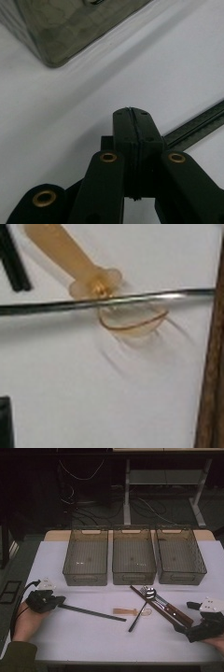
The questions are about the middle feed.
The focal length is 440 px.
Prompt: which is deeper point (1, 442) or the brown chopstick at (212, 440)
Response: The brown chopstick at (212, 440)

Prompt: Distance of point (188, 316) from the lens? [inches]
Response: 7.9 inches

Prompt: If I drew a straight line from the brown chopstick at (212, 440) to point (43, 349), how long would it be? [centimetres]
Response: 9.2 centimetres

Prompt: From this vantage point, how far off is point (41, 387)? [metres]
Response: 0.188 metres

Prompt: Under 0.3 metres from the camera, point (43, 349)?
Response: Yes

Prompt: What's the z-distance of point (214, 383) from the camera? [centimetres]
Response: 16.2 centimetres

